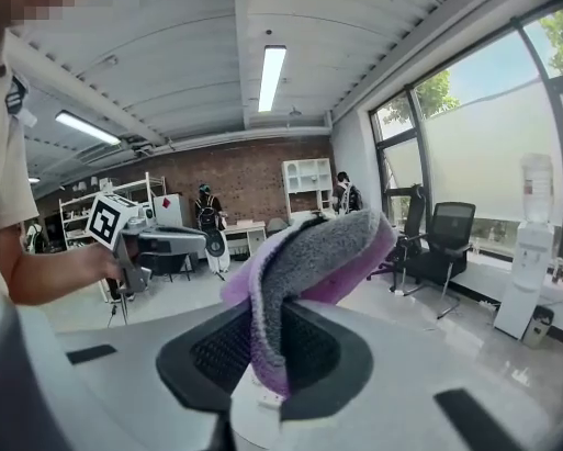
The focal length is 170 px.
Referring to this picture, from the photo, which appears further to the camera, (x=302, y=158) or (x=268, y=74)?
(x=302, y=158)

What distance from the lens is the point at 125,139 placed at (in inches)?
93.37

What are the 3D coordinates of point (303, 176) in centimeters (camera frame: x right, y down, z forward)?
(48.0, -105.6, 345.6)

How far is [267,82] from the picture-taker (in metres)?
1.56

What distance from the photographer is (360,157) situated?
2.86 meters

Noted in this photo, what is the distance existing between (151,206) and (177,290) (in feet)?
5.43

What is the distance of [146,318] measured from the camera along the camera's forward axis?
1598 millimetres

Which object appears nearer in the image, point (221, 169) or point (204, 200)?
point (204, 200)

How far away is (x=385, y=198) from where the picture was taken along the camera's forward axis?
2821 millimetres

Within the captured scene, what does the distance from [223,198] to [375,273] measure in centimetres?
321.6

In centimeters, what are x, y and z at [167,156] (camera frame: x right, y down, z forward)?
(-263.9, -160.0, 314.3)

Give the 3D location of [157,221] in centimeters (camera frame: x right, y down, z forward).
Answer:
(-241.6, -6.3, 273.3)

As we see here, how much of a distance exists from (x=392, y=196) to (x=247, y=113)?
302.7 cm

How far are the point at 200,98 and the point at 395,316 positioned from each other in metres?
3.84

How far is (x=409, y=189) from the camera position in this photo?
222.3 cm

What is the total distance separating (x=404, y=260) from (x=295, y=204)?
2523mm

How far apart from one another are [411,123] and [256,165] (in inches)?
119.07

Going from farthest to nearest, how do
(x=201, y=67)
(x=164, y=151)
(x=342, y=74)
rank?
(x=164, y=151) → (x=342, y=74) → (x=201, y=67)

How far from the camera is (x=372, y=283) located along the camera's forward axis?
2005 millimetres

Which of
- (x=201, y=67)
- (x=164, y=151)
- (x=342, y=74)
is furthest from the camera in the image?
(x=164, y=151)

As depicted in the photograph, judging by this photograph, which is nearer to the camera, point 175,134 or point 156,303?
point 156,303

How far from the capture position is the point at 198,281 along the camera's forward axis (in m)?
2.63

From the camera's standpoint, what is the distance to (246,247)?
3.68 m
